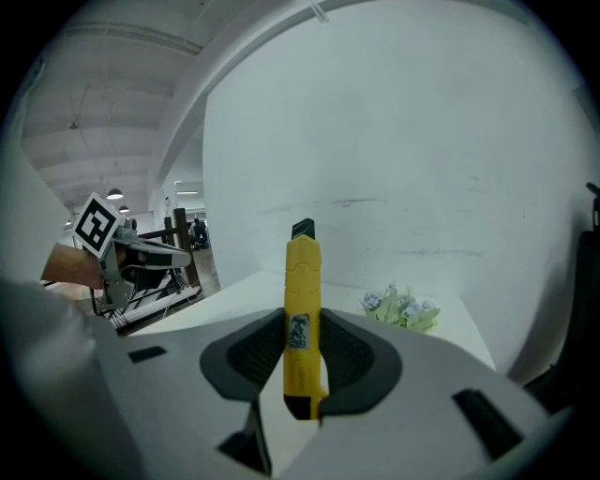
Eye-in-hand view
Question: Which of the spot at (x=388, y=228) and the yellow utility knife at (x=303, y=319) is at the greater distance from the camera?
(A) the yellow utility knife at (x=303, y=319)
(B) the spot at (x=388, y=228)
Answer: B

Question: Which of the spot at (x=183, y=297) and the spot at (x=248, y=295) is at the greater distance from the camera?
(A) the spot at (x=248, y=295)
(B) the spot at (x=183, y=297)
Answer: B

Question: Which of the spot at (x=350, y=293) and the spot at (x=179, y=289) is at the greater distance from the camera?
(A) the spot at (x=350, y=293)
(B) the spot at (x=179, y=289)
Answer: B

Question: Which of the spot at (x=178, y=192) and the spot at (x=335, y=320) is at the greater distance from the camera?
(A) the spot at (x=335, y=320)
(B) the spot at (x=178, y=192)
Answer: B

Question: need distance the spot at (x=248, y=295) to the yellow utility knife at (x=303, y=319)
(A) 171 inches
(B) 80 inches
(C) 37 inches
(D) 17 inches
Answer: D

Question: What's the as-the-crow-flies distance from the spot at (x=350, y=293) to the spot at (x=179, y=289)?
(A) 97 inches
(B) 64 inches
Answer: A

